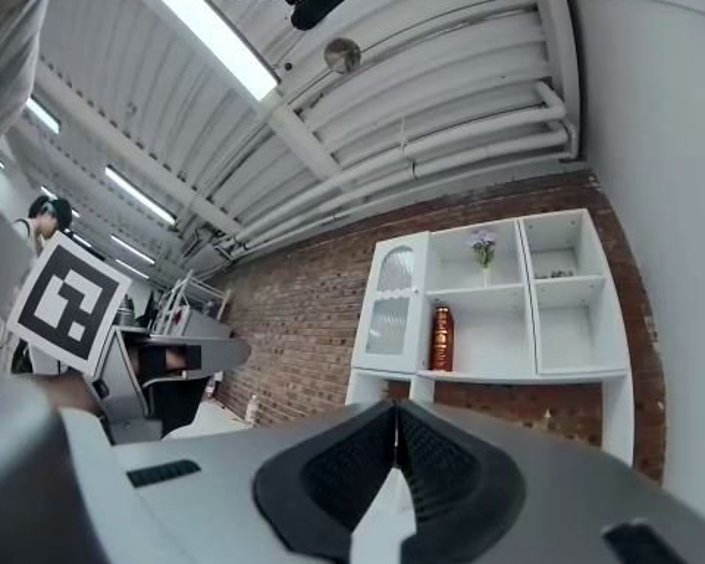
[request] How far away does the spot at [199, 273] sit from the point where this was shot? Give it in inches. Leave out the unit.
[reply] 181.9
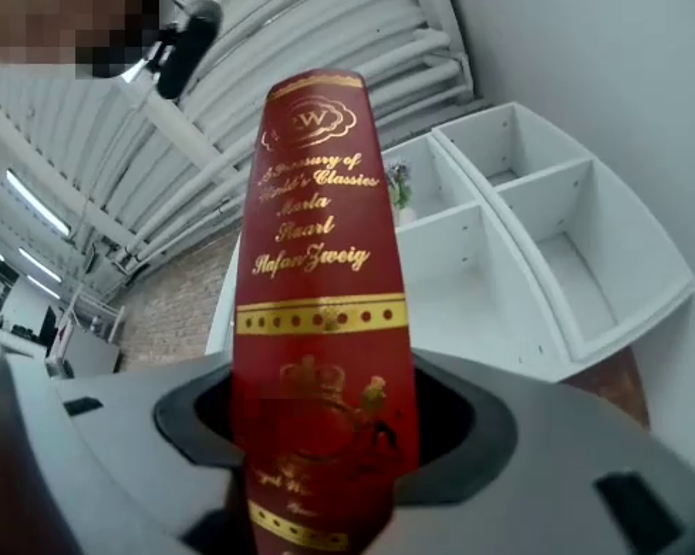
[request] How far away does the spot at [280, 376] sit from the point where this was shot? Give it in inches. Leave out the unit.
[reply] 2.8
